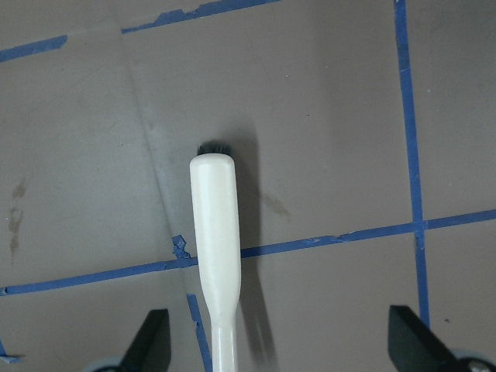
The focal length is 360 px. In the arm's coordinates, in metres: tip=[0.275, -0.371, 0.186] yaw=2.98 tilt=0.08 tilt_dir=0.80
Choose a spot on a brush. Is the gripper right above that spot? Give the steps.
Brush: at (212, 174)
Where the gripper would land: (270, 209)
Offset right in the image ≈ -0.048 m
Offset up in the image ≈ 0.043 m
Image right, in the arm's axes = (cos(yaw), sin(yaw)) = (cos(2.98), sin(2.98)) = (-0.987, 0.161)
Image up, in the arm's axes = (-sin(yaw), cos(yaw)) = (-0.161, -0.987)
Move = offset right × image right + offset up × image up = -0.048 × (-0.987, 0.161) + 0.043 × (-0.161, -0.987) = (0.040, -0.050) m
New position = tip + move = (0.275, -0.371) + (0.040, -0.050) = (0.315, -0.421) m
Length of the move = √(0.040² + (-0.050)²) = 0.064 m
Lined up (within 0.02 m)? 0.064 ≥ 0.02, so no
